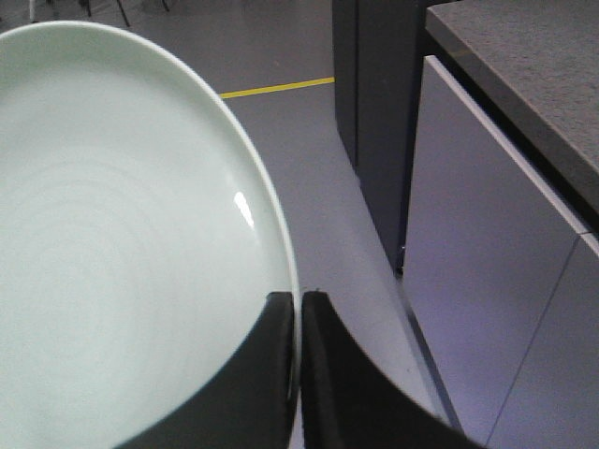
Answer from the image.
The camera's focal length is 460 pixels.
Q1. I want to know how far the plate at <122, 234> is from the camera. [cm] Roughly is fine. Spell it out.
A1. sixteen centimetres

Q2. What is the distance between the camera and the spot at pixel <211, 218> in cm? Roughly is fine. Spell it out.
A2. fifteen centimetres

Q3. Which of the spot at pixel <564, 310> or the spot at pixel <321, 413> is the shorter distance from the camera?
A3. the spot at pixel <321, 413>

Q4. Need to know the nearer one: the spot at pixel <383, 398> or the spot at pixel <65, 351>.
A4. the spot at pixel <383, 398>

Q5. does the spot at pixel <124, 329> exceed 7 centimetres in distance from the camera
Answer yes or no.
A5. yes

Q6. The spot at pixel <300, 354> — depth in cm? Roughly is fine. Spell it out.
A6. eleven centimetres

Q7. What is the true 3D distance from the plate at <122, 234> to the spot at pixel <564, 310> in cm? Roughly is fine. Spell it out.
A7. fifty-two centimetres

